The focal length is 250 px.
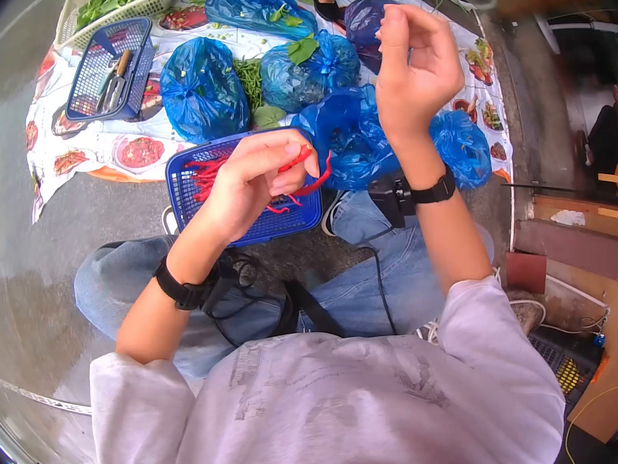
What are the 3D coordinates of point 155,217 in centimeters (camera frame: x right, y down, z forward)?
(-47.2, -4.5, 65.9)

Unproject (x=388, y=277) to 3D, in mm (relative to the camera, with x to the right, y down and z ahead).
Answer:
(149, 85, 445)

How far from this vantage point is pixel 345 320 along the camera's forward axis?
45.1cm

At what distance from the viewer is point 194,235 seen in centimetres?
22.8

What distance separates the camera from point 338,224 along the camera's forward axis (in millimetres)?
706

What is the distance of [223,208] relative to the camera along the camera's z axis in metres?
0.214

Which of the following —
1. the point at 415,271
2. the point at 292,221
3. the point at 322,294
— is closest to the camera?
the point at 415,271

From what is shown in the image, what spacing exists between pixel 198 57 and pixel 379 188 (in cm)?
62.1

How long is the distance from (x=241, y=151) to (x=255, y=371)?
26.3cm

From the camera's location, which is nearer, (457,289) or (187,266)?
(187,266)

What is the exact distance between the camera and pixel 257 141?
0.223 meters

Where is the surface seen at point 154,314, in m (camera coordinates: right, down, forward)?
(-0.167, 0.088, 0.221)

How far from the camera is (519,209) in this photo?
1123 mm

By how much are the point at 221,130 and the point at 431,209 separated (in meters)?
0.579

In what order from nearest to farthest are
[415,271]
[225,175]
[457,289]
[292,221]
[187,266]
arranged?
1. [225,175]
2. [187,266]
3. [457,289]
4. [415,271]
5. [292,221]

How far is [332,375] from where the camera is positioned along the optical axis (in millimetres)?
242

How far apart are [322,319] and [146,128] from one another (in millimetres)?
727

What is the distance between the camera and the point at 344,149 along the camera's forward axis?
0.756 m

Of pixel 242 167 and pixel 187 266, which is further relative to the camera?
pixel 187 266

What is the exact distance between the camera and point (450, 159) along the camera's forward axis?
2.700 feet

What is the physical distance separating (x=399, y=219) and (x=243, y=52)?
29.46 inches

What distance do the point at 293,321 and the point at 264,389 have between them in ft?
0.750

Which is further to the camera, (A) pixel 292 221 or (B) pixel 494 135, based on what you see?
(B) pixel 494 135
